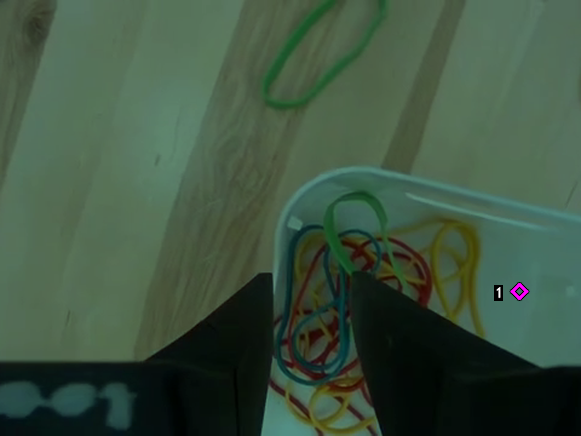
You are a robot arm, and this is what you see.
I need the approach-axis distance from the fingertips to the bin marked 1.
About 0.072 m.
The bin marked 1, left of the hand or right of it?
Right.
